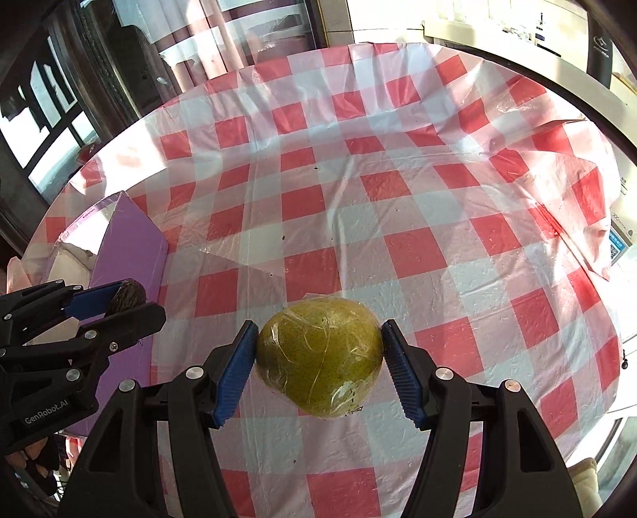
lens-to-checked cloth at <358, 199> distance (m) = 0.303
distance from the dark fruit at <129, 300> to the checked cloth at <358, 199> (m) = 0.271
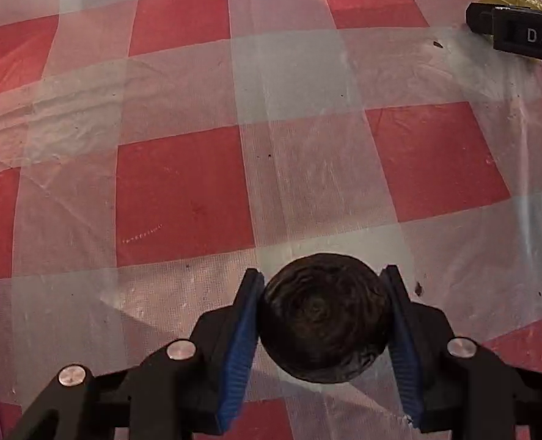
lens-to-red-and-white checked tablecloth at <179, 103> distance (m) = 0.166
distance from the red-and-white checked tablecloth at <179, 103> to the surface at <435, 44> (m) = 0.140
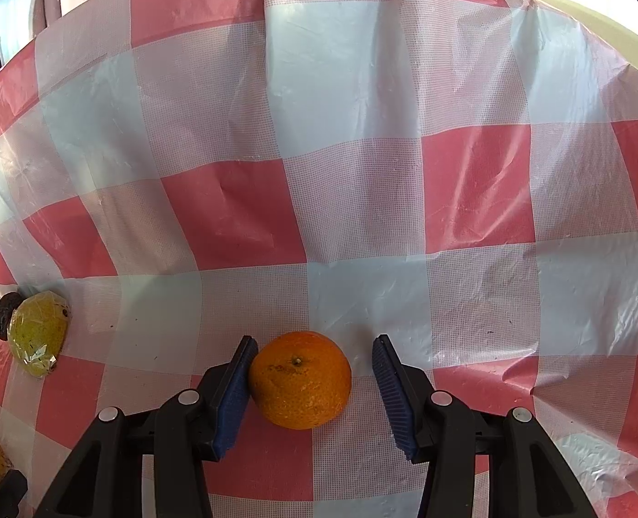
lens-to-orange at <300, 380> distance (m) = 0.086
distance from the orange at <300, 380> to the surface at <544, 216> (m) = 0.125
